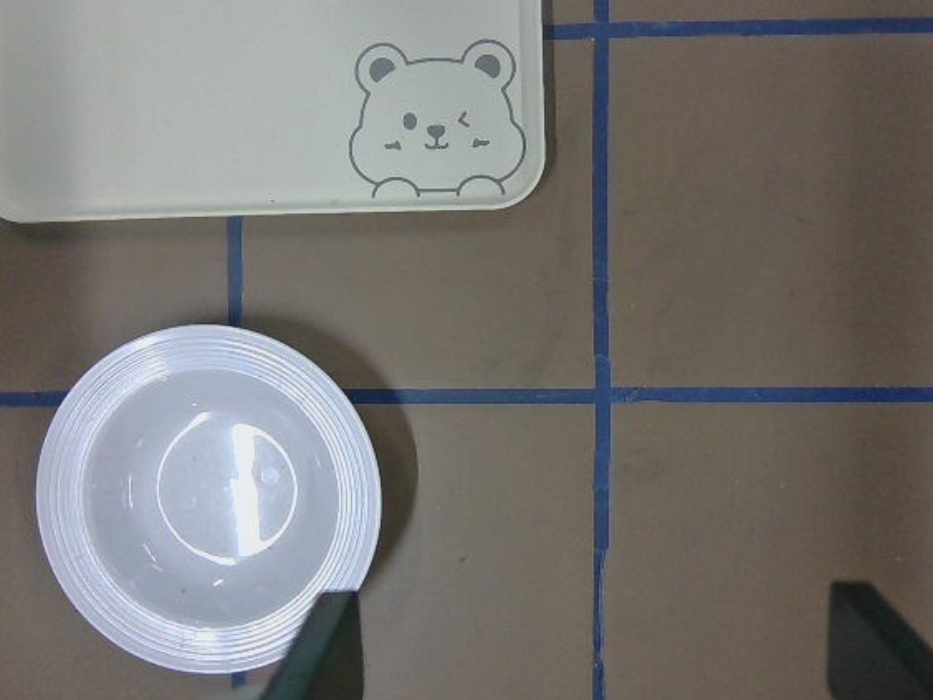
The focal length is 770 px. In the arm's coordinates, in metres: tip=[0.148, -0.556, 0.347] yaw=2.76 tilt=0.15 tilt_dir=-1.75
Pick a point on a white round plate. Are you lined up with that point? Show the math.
White round plate: at (210, 498)
Going straight down, the gripper lands at: (570, 433)
Error right in the picture ≈ -0.240 m
Error up in the picture ≈ -0.038 m
Picture right, in the arm's axes = (cos(yaw), sin(yaw)) = (cos(2.76), sin(2.76)) = (-0.928, 0.372)
Picture up, in the arm's axes = (-sin(yaw), cos(yaw)) = (-0.372, -0.928)
Move = error right × picture right + error up × picture up = -0.240 × (-0.928, 0.372) + (-0.038) × (-0.372, -0.928) = (0.237, -0.054) m
Goal = tip + move = (0.148, -0.556) + (0.237, -0.054) = (0.385, -0.610) m
Length of the move = √(0.237² + (-0.054)²) = 0.243 m
Lined up (within 0.02 m)? 0.243 ≥ 0.02, so no
